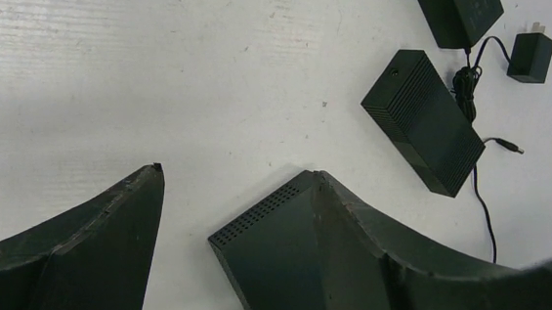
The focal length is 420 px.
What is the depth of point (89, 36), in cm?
26.1
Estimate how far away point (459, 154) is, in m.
0.40
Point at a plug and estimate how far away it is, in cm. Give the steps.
Location: (532, 52)
Endpoints: (512, 48), (550, 57)
Apparent size = sqrt((550 - 512)^2 + (57 - 48)^2) = 39 px
Real size ≈ 4.1 cm
Distance = focal length * real size / apparent size = 420 * 4.1 / 39 = 44.2 cm
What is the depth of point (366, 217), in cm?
9.7
